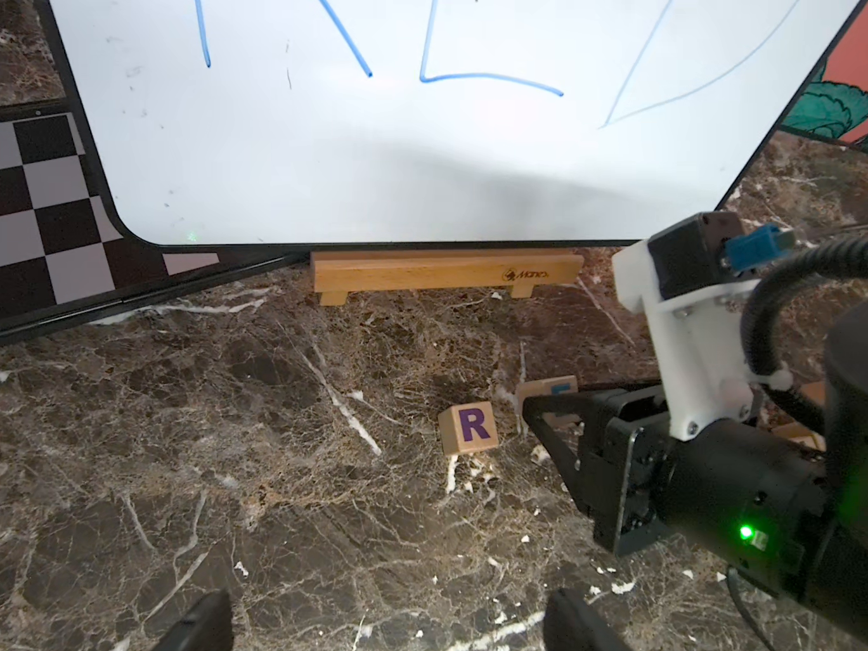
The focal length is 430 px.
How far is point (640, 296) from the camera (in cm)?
20.8
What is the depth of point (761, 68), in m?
0.25
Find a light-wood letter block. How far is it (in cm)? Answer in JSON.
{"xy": [466, 422], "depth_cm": 28.3}
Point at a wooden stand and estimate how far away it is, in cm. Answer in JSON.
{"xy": [415, 269], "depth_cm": 27.3}
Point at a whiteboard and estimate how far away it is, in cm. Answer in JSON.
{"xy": [288, 121], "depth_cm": 21.9}
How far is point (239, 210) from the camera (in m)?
0.24
